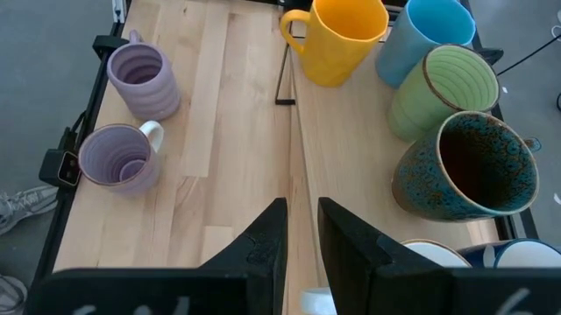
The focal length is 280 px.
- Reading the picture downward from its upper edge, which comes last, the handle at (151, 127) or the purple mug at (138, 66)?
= the handle
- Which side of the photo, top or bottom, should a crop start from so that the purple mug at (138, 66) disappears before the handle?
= top
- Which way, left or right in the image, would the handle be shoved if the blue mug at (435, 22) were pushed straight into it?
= left
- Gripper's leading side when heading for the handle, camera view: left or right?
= left
